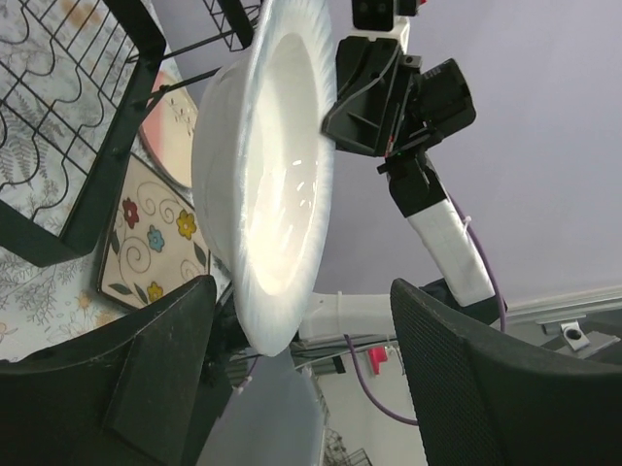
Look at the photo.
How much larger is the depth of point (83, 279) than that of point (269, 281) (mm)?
187 mm
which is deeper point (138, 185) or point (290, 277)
point (138, 185)
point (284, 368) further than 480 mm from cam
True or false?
true
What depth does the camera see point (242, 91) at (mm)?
141 mm
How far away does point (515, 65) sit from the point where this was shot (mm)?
682 mm
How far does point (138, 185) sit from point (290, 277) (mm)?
366 mm
